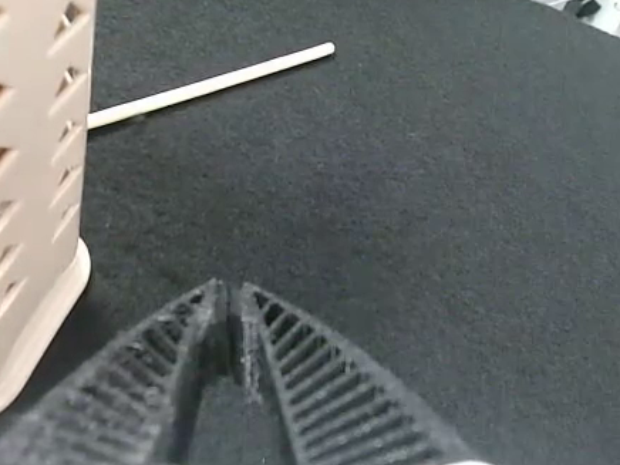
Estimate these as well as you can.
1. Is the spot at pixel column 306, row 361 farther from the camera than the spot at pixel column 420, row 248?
Nope.
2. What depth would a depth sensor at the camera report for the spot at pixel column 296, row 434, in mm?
95 mm.
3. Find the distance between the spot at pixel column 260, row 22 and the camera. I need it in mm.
313 mm.
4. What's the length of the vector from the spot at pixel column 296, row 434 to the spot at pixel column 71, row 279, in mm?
125 mm.
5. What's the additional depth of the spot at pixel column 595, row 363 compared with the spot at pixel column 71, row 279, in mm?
54 mm.
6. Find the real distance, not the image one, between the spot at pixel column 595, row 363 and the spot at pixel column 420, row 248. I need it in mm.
75 mm.
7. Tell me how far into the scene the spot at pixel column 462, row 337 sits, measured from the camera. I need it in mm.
239 mm.
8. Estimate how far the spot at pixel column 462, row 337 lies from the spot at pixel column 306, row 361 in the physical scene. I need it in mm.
143 mm.
